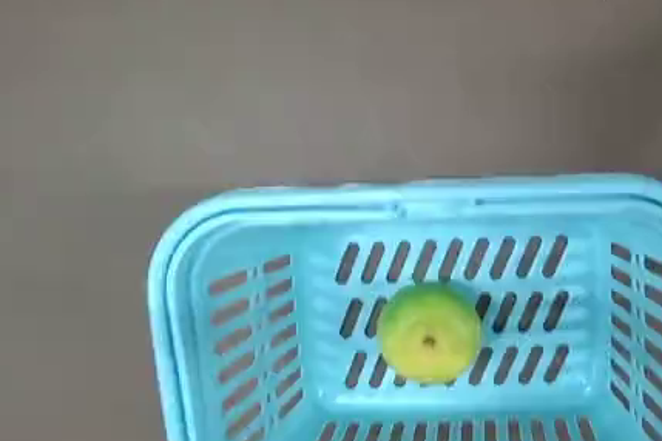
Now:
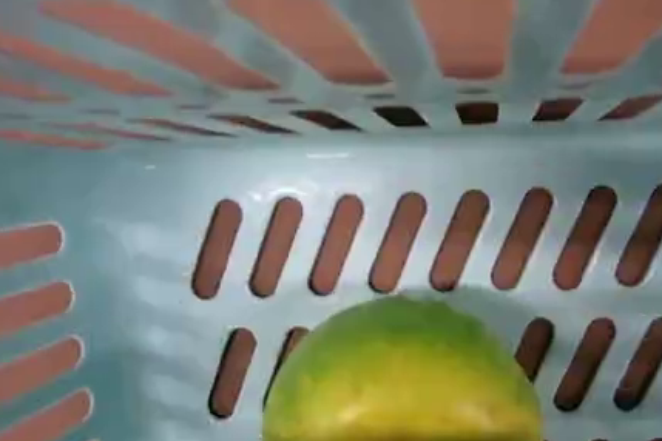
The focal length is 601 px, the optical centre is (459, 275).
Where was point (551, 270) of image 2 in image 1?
[489, 271]
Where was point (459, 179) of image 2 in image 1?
[450, 234]
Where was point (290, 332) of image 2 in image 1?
[377, 299]
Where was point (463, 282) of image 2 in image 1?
[452, 277]
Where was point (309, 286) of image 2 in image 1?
[387, 278]
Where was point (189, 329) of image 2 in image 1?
[333, 298]
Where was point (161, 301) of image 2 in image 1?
[323, 286]
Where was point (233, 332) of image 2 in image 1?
[352, 299]
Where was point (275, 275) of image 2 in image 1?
[372, 274]
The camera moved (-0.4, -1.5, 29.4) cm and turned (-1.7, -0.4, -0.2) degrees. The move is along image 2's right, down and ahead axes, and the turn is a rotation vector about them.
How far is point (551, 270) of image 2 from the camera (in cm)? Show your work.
Same point in image 1: (489, 271)
Lens distortion: small
With the camera's turn undone = (489, 271) rotated by (1.7, 0.4, 0.2) degrees = (493, 253)
Parallax in x = 493 - 551 = -58 px
Pixels from centre = 493 - 459 = 34 px
Depth = (focal length · move right - pixels from centre · move ahead) / parallax = (601 · (-0.4) - 34 · 29.4) / (-58) = (-240.4 - 999.6) / (-58) = -1240 / (-58) = 21.4 cm
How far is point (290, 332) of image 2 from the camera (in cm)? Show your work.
Same point in image 1: (377, 299)
Lens distortion: small
With the camera's turn undone = (377, 299) rotated by (1.7, 0.4, 0.2) degrees = (381, 281)
Parallax in x = 381 - 290 = 91 px
Pixels from centre = 381 - 459 = -78 px
Depth = (focal length · move right - pixels from centre · move ahead) / parallax = (601 · (-0.4) - (-78) · 29.4) / 91 = (-240.4 - (-2293.2)) / 91 = 2052.8 / 91 = 22.6 cm
